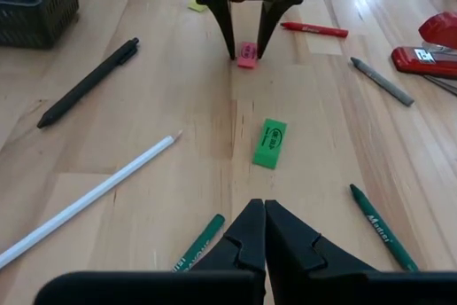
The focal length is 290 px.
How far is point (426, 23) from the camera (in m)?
0.315
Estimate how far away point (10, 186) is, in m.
0.209
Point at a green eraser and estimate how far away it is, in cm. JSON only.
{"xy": [269, 146], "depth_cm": 24.5}
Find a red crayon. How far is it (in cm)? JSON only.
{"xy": [292, 26], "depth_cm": 36.8}
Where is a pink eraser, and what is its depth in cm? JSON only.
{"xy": [247, 58], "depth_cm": 32.1}
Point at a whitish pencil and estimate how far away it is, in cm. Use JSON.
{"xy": [5, 257], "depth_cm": 17.5}
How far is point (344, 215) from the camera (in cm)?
22.0
